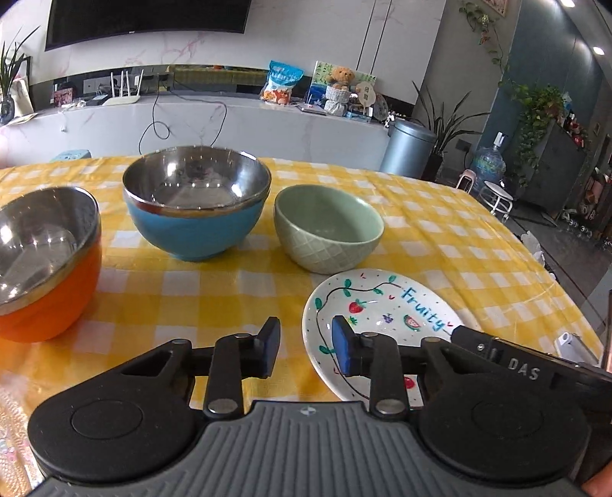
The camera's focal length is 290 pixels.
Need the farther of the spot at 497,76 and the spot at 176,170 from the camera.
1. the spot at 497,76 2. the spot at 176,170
1. the spot at 497,76
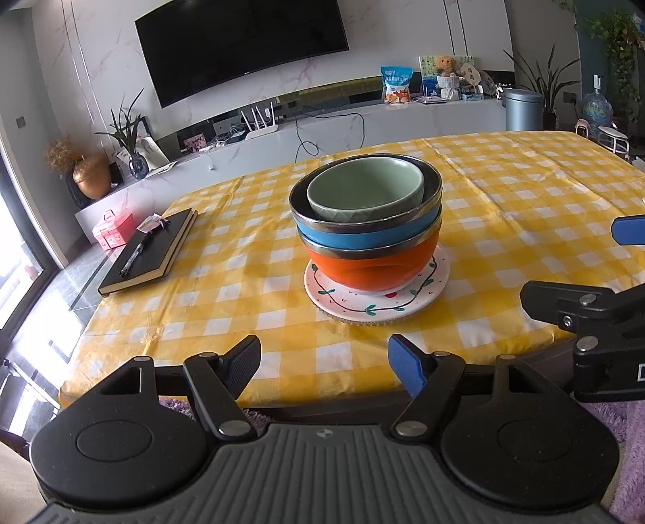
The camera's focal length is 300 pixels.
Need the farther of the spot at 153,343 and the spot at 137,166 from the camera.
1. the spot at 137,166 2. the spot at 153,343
1. the spot at 137,166
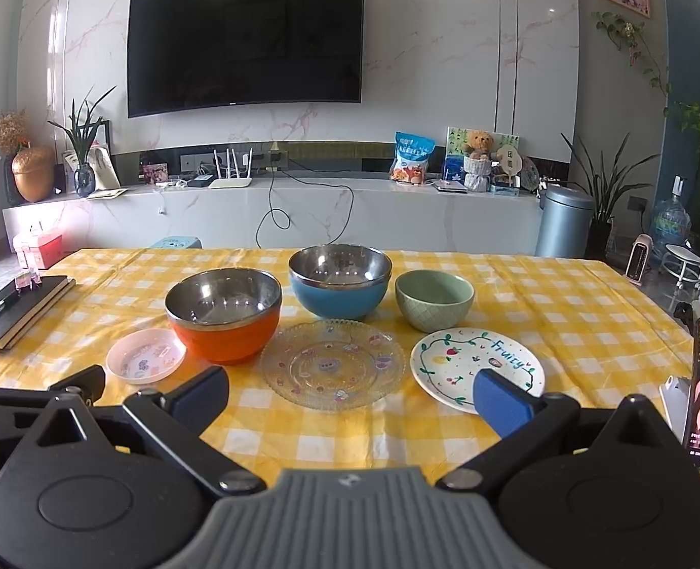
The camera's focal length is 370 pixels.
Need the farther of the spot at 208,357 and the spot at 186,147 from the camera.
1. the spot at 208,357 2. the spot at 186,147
2. the spot at 186,147
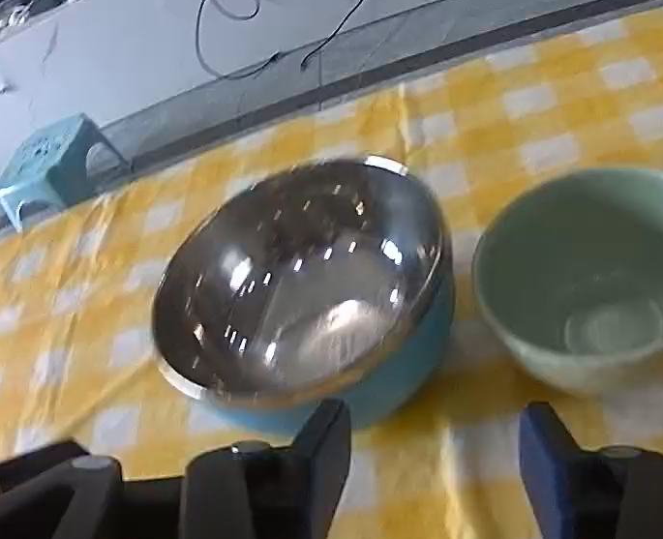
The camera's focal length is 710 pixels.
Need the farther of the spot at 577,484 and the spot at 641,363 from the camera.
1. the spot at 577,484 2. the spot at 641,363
2. the spot at 641,363
